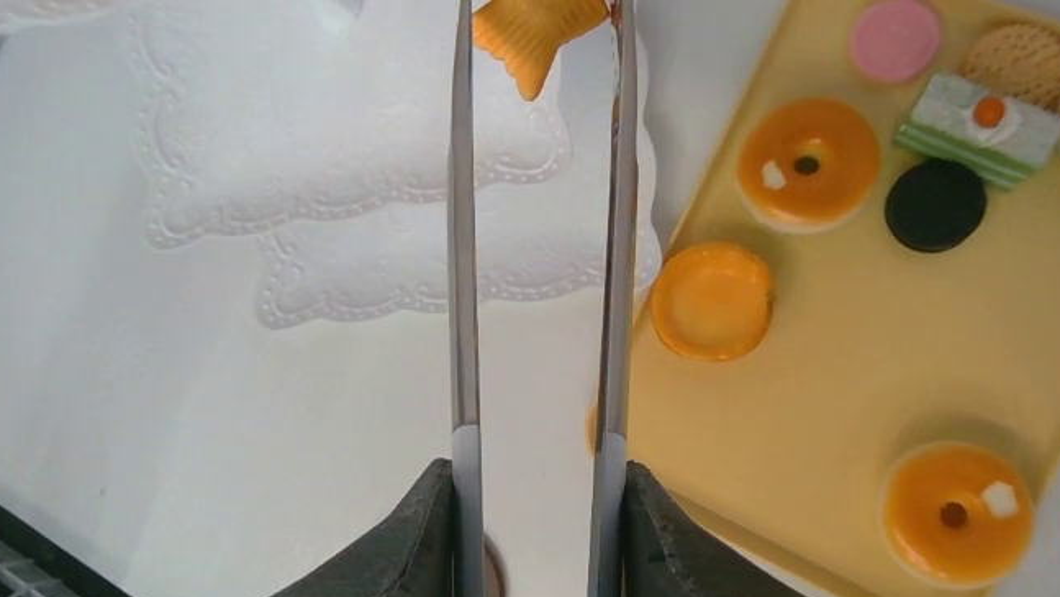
[request] For a 40 mm opening, is the round orange toy tart seen at <957, 504> narrow enough? Reply YES or NO.
[reply] NO
[request] Can I get the width of the black round seen at <934, 212>? Report lengths in mm. Leave out the unit.
[reply] 48
[request] Give me the range from the camera to the black round seen at <934, 212>. Report lengths in mm. Leave out the unit.
[reply] 358
[request] How far away from the viewer does the tan round coaster seen at <1016, 64> sit? Report lengths in mm. Leave out the unit.
[reply] 350
